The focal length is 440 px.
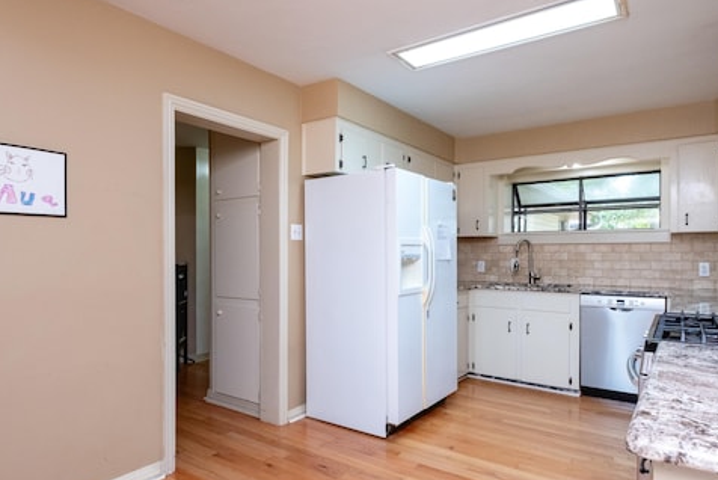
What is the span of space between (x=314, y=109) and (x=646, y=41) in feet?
7.02

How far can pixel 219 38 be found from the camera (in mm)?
2672

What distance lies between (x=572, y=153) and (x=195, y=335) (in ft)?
14.6

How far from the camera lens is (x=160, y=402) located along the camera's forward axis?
2451 mm

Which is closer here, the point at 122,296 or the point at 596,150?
the point at 122,296

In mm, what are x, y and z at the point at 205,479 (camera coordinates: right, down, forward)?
(-807, 1278, 2377)

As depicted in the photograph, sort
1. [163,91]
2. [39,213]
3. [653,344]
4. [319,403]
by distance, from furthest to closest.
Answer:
[319,403] → [163,91] → [39,213] → [653,344]

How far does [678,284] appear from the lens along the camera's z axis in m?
3.57

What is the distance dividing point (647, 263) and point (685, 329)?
244 cm

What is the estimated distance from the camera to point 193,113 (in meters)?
2.66

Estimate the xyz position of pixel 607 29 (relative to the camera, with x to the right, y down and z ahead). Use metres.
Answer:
(1.36, -1.14, 2.35)

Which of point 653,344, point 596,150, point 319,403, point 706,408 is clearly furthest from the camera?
point 596,150

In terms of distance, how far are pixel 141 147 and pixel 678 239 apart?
13.4 ft

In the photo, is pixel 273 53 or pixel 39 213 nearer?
pixel 39 213

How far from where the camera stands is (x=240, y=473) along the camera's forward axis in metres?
2.42

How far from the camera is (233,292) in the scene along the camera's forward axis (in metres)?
3.52

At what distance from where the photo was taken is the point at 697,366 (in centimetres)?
111

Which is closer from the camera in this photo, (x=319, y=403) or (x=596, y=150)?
(x=319, y=403)

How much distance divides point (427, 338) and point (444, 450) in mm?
781

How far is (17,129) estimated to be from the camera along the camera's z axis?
2054 millimetres

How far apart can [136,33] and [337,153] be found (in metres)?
1.30

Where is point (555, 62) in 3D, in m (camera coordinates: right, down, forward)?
(1.26, -1.12, 2.76)

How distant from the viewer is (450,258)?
11.3 feet
